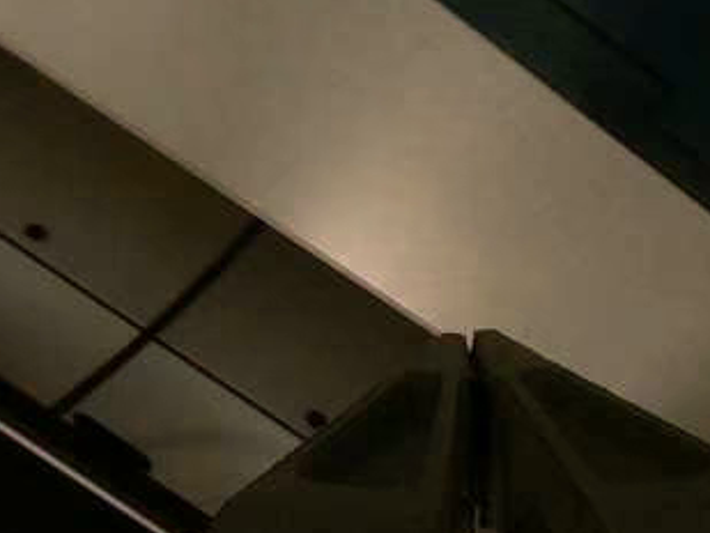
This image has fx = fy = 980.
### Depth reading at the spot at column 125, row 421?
45.9 centimeters.

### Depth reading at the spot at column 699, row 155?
12.6 centimeters.

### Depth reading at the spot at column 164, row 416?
45.0 centimeters.

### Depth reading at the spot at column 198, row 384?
43.8 centimeters.

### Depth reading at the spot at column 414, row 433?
10.3 centimeters.

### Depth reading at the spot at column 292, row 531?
8.1 centimeters.

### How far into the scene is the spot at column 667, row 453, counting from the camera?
9.4 centimeters.

